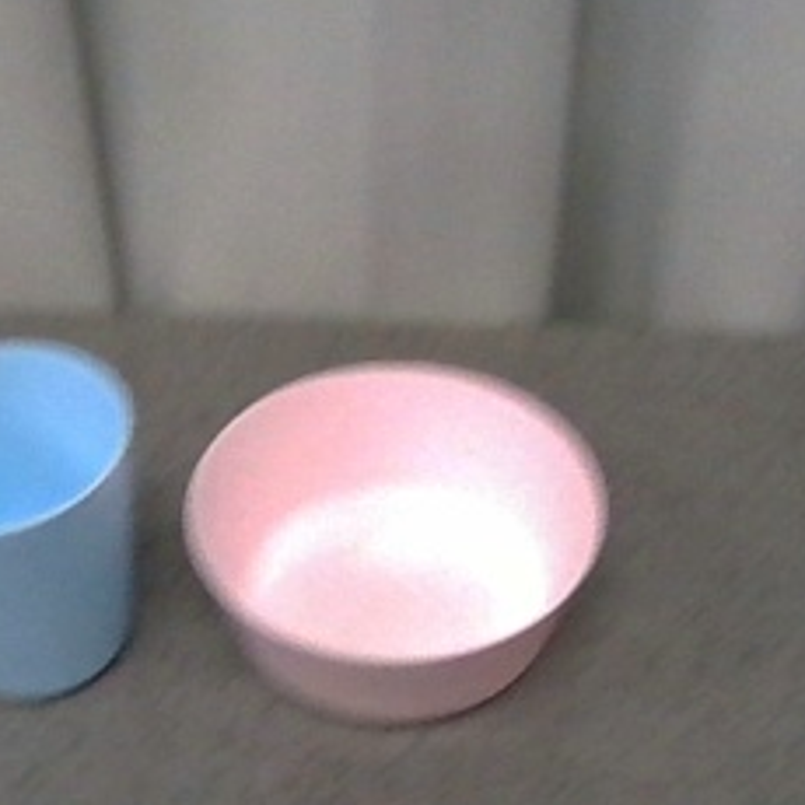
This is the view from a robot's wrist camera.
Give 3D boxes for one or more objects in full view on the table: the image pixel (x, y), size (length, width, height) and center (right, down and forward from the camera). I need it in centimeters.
pink bowl: [386, 544]; [11.9, 11.8, 4.5]; [-0.3, 4.7, 42.5] cm

